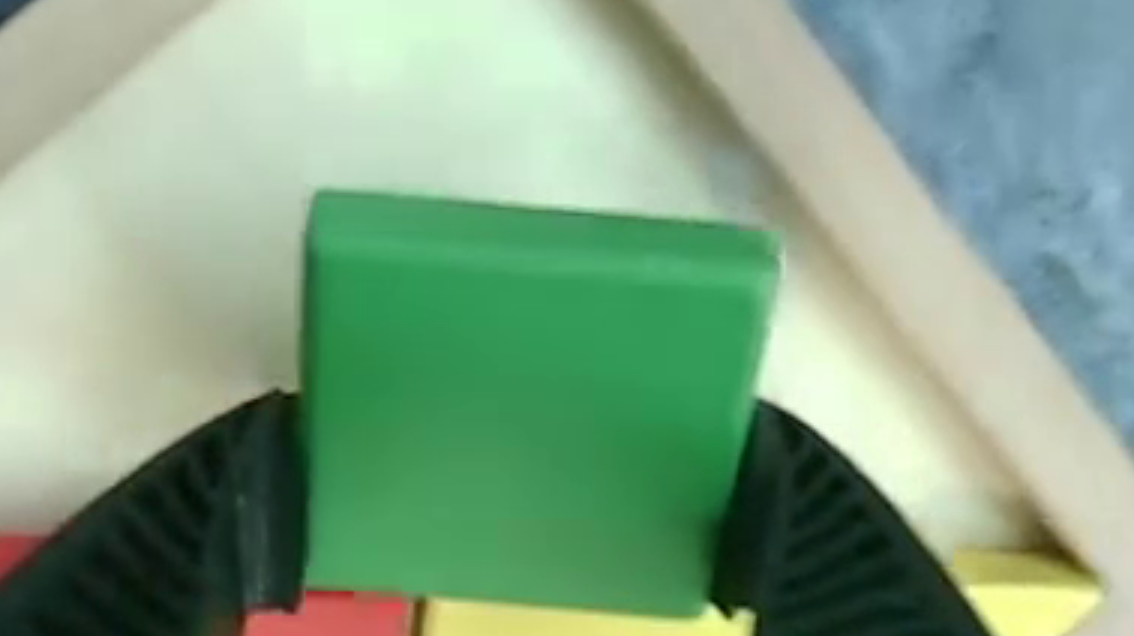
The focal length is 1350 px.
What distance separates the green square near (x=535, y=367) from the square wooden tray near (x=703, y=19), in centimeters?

It's about 3.6 cm.

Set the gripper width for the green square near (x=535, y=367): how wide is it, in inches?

Maybe 1.4 in.

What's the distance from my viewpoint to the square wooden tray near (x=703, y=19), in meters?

Close to 0.120 m.

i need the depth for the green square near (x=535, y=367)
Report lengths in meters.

Maybe 0.105 m.

